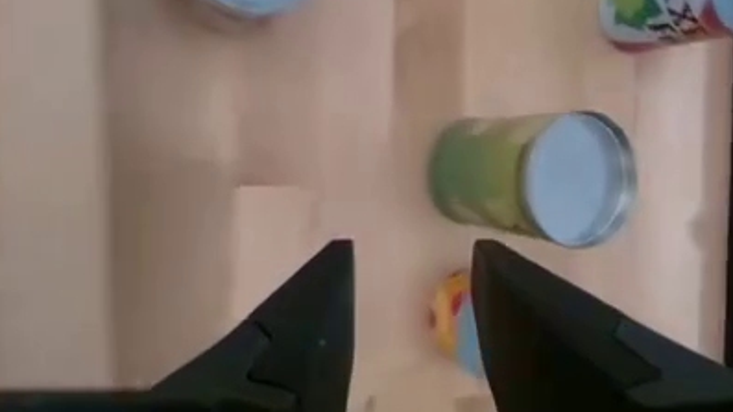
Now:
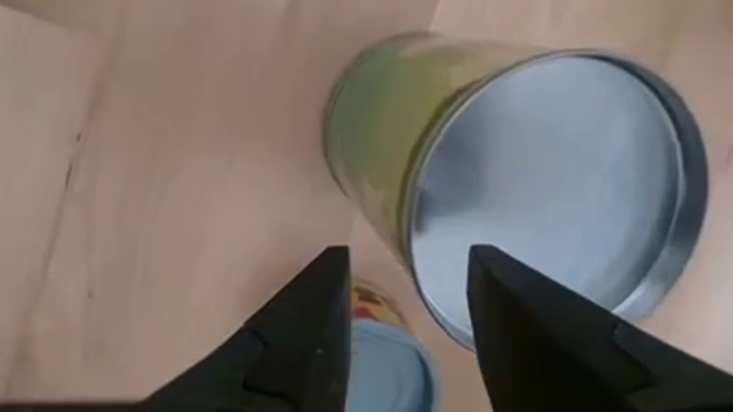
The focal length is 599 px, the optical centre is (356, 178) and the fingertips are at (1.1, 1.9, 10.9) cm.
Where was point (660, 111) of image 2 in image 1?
[604, 127]
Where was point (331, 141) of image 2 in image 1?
[442, 193]
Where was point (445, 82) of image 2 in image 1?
[513, 142]
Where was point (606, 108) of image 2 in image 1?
[582, 136]
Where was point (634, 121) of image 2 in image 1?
[595, 136]
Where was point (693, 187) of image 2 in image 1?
[628, 156]
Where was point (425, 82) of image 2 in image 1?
[503, 146]
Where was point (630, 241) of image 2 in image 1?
[605, 195]
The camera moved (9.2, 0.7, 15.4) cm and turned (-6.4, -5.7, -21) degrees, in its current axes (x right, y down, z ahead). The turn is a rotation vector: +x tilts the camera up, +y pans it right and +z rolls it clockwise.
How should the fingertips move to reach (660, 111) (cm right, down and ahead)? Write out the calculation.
Match in image 1: (604, 127)
Lens distortion: too large to triangulate
Depth ~ 12.2 cm
Right of the camera = (x - centre x) * depth / focal length = (660 - 356) * 12.2 / 599 = 6.2 cm
Down from the camera = (y - centre y) * depth / focal length = (111 - 178) * 12.2 / 599 = -1.4 cm
From the fingertips = (right, down, depth) - fingertips = (6.2, -1.4, 12.2) - (1.1, 1.9, 10.9) = (5.1, -3.3, 1.3) cm
Between the fingers? no
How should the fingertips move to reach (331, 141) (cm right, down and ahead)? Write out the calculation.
Match in image 1: (442, 193)
Lens distortion: small
Without the rotation = (442, 193) rotated by (6.4, 5.7, 21) degrees = (504, 169)
Parallax in x = 504 - 331 = 173 px
Pixels from centre = 504 - 356 = 148 px
Depth = (focal length * move right - pixels from centre * move ahead) / parallax = (599 * 9.2 - 148 * 15.4) / 173 = (5510.8 - 2279.2) / 173 = 3231.6 / 173 = 18.7 cm
Right of the camera = (x - centre x) * depth / focal length = (331 - 356) * 18.7 / 599 = -0.8 cm
Down from the camera = (y - centre y) * depth / focal length = (141 - 178) * 18.7 / 599 = -1.2 cm
From the fingertips = (right, down, depth) - fingertips = (-0.8, -1.2, 18.7) - (1.1, 1.9, 10.9) = (-1.9, -3.1, 7.8) cm
Between the fingers? no
